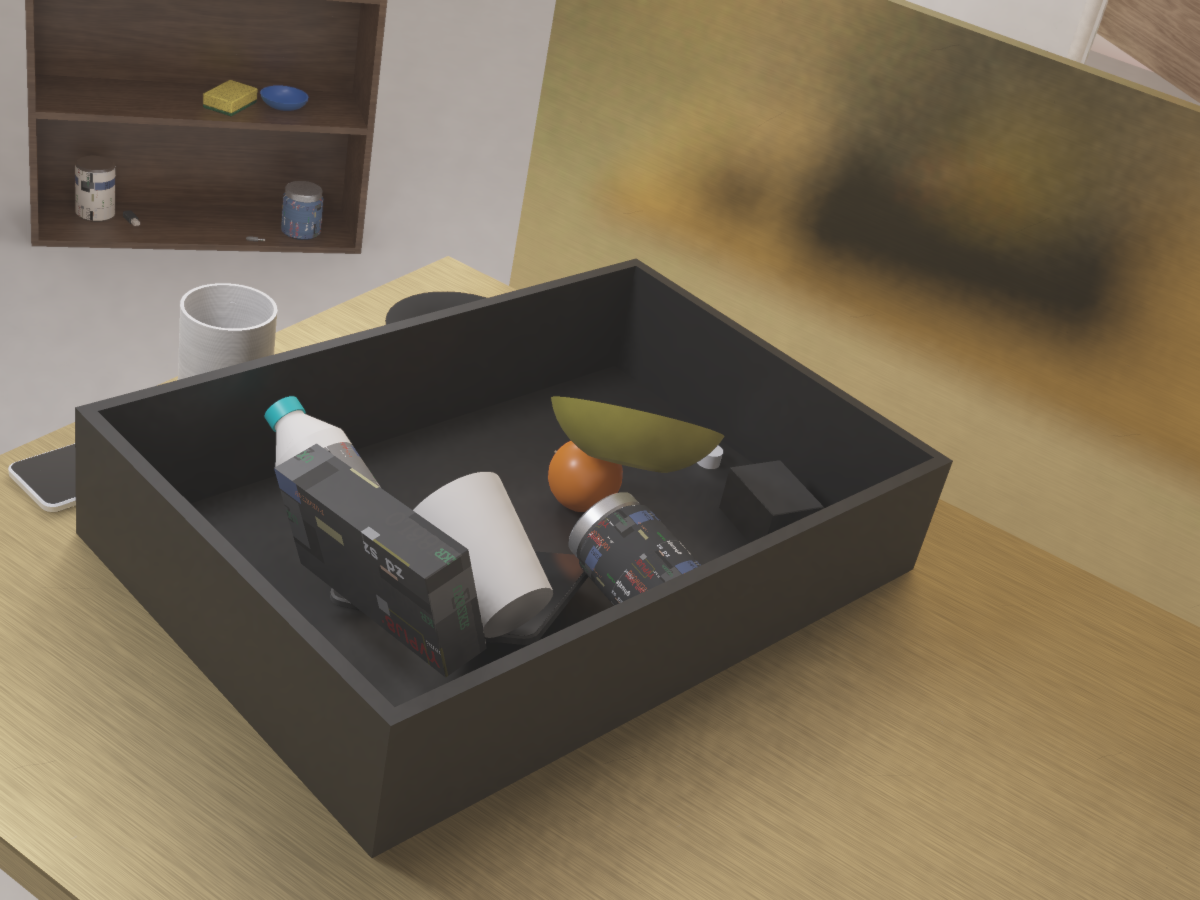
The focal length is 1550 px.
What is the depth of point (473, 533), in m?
1.118
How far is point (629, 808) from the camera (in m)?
1.091
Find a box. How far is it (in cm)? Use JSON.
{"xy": [765, 499], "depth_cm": 135.8}
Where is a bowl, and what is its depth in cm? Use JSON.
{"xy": [633, 435], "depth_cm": 123.6}
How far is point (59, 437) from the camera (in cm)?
133.2
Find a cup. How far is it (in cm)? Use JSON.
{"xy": [491, 549], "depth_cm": 111.5}
